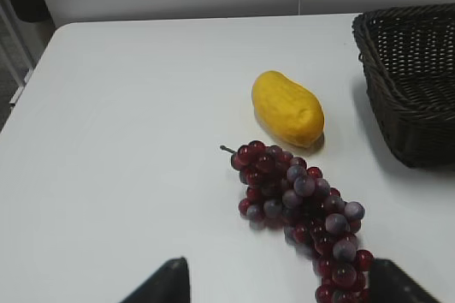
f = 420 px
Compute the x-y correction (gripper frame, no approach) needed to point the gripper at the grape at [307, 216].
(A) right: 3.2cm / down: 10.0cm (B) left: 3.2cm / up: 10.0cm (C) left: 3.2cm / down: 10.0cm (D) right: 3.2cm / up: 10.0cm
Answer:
(A)
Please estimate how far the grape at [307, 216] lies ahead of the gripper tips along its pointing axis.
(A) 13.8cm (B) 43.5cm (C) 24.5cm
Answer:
(C)
